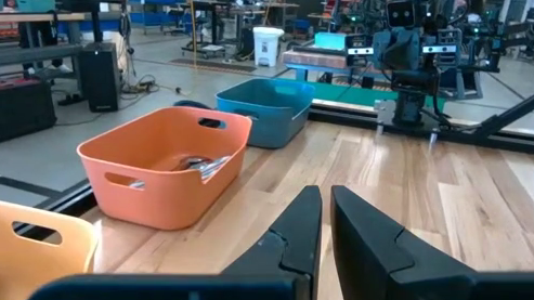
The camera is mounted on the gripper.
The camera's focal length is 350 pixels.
Is the orange bin at 158,197 more than 36 centimetres in width? Format: JSON

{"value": false}

How far away from the viewer does the orange bin at 158,197 sit, in cm? A rough figure will do. Format: JSON

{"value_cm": 35}

